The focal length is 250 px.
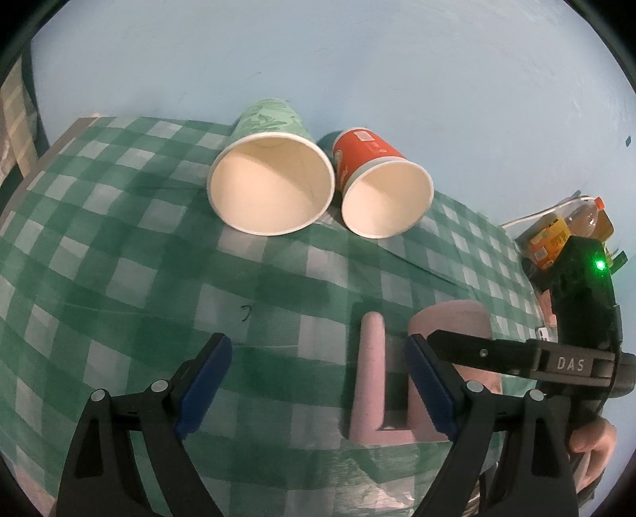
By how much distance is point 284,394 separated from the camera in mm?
137

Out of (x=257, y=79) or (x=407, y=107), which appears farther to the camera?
(x=407, y=107)

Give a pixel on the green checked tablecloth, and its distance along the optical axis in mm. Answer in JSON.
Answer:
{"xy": [119, 278], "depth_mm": 127}

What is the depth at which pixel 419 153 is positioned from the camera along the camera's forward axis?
294 millimetres

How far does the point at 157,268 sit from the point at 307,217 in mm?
118

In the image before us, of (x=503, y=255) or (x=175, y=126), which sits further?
(x=503, y=255)

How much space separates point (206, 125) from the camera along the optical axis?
0.23 meters

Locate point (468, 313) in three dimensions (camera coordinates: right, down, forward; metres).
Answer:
(0.108, 0.032, 0.148)

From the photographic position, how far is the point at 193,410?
0.07 m

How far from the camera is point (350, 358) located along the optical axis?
0.545 feet

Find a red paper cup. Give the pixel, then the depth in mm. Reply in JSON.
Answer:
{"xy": [381, 191], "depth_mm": 249}

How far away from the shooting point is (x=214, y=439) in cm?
10.7

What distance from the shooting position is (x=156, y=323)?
0.415 ft

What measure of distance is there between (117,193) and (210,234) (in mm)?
102

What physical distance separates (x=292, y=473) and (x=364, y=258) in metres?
0.18

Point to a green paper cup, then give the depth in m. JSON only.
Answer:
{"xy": [272, 183], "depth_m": 0.199}

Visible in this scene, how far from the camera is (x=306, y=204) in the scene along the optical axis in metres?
0.19

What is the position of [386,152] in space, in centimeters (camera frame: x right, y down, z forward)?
(6.1, -9.9, 18.8)

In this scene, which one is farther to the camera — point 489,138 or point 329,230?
point 489,138

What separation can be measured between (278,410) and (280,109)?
0.22 meters
